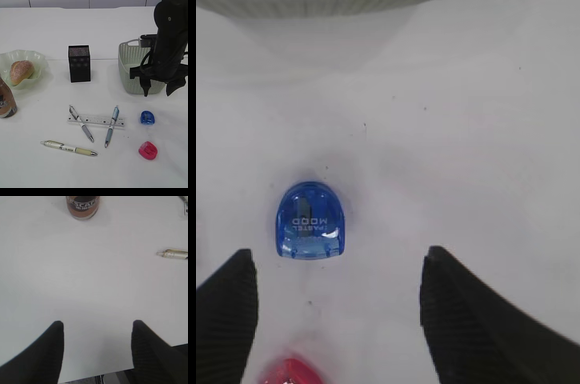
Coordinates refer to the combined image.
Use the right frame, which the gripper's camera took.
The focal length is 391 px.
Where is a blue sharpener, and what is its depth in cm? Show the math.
Pixel: (311, 221)
Edges: (310, 182), (310, 259)
Apparent size = 259 − 182 = 77 px
Actual size ≈ 4.1 cm
Distance from the camera = focal length × actual size / apparent size = 391 × 4.1 / 77 = 20.8 cm
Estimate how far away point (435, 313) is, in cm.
10.4
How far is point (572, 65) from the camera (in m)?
0.218
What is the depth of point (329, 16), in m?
0.204
